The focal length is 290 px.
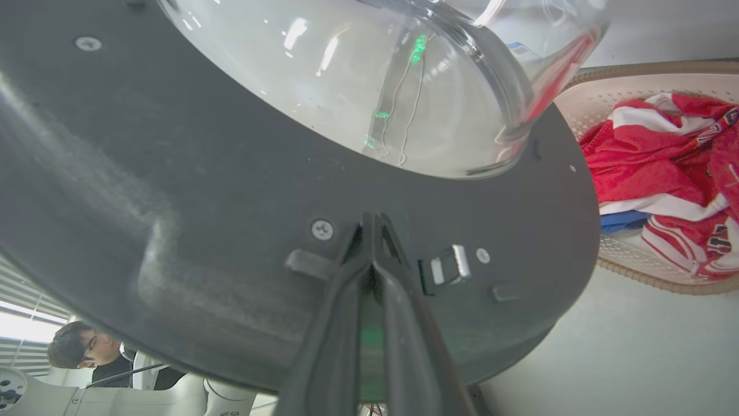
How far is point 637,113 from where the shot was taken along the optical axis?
36.4 centimetres

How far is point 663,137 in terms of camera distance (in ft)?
1.13

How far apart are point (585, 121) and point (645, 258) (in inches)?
9.08

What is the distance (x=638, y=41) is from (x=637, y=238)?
10.79 inches

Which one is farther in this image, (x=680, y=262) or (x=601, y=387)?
(x=601, y=387)

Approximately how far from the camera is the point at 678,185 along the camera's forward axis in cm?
33.3

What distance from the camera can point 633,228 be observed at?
40.5cm

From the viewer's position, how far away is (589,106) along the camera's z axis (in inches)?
17.19

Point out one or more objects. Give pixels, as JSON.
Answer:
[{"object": "person", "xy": [87, 353]}]

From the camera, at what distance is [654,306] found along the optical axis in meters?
0.39

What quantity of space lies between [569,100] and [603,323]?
36.1 centimetres

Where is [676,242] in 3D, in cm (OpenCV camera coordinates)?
(40.4, 4.9, 35.2)

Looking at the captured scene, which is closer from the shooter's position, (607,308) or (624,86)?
(624,86)

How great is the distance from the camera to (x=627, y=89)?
1.230 feet

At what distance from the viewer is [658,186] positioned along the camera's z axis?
0.35 metres

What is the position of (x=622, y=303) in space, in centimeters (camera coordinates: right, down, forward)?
(39.5, 15.2, 42.4)

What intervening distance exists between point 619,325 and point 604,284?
63 millimetres

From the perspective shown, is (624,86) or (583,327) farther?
(583,327)
